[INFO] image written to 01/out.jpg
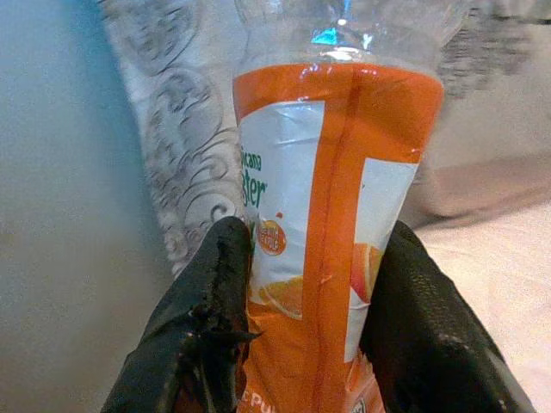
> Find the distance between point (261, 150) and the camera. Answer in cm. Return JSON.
{"answer_cm": 6.9}
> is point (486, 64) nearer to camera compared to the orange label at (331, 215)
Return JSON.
{"answer": false}
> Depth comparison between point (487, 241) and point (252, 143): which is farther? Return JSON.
{"answer": "point (487, 241)"}
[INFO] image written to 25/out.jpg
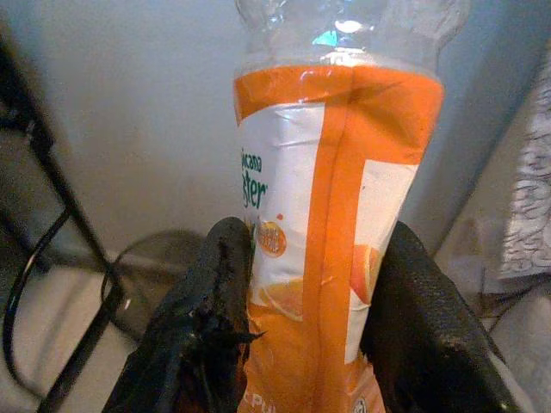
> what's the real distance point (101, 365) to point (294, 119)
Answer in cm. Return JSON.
{"answer_cm": 91.4}
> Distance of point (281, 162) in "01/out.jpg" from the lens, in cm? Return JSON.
{"answer_cm": 6.6}
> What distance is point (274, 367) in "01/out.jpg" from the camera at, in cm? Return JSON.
{"answer_cm": 7.4}
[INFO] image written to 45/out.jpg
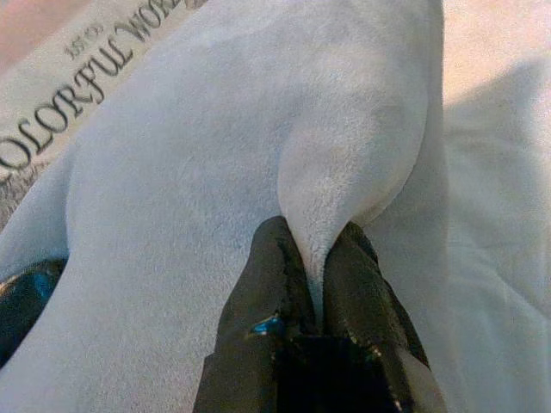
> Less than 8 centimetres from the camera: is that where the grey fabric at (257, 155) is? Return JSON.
{"answer": false}
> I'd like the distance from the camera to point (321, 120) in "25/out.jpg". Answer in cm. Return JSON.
{"answer_cm": 6.0}
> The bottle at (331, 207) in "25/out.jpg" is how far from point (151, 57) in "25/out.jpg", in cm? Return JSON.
{"answer_cm": 54.9}
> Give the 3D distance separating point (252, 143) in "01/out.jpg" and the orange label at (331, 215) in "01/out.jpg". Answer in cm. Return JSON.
{"answer_cm": 2.2}
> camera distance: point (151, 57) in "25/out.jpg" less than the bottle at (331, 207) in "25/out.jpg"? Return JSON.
{"answer": false}
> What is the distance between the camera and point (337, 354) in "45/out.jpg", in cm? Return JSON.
{"answer_cm": 6.0}
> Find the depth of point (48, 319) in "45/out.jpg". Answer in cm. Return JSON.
{"answer_cm": 11.3}
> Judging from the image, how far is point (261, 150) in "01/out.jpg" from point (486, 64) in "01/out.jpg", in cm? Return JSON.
{"answer_cm": 48.4}
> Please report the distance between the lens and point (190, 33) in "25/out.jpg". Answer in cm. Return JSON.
{"answer_cm": 48.7}
